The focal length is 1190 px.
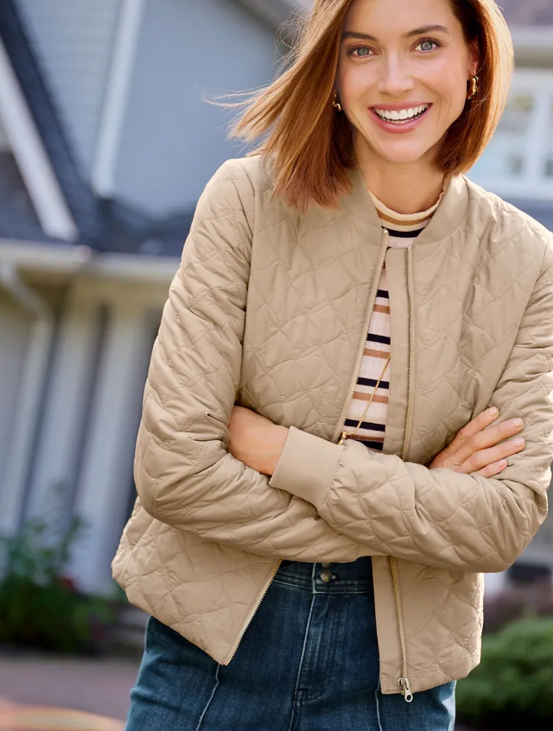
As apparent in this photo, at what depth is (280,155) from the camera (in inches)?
85.4

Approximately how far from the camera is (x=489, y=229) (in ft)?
7.43

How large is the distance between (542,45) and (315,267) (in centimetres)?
1062

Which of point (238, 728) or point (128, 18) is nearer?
point (238, 728)

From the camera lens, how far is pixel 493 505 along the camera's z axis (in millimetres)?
2139

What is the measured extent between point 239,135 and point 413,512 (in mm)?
794

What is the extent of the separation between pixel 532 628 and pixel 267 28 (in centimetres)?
756

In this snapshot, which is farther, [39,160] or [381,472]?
[39,160]

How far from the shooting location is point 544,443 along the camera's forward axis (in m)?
2.22

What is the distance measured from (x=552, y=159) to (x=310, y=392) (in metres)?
10.7

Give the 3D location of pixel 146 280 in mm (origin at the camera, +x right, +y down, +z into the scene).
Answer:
(-1110, -728, 10169)

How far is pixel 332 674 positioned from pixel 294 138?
0.96 meters

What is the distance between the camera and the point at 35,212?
9777mm

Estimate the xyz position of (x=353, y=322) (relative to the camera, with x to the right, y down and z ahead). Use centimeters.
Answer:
(14, -8, 216)

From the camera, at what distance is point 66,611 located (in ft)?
30.4

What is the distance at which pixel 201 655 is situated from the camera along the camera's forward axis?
212cm

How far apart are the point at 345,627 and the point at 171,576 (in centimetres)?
32

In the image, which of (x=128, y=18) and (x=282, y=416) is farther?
(x=128, y=18)

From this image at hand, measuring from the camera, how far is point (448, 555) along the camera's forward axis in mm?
2103

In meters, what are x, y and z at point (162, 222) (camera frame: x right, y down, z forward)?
(-1.04, -1.30, 10.80)

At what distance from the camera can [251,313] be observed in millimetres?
2139
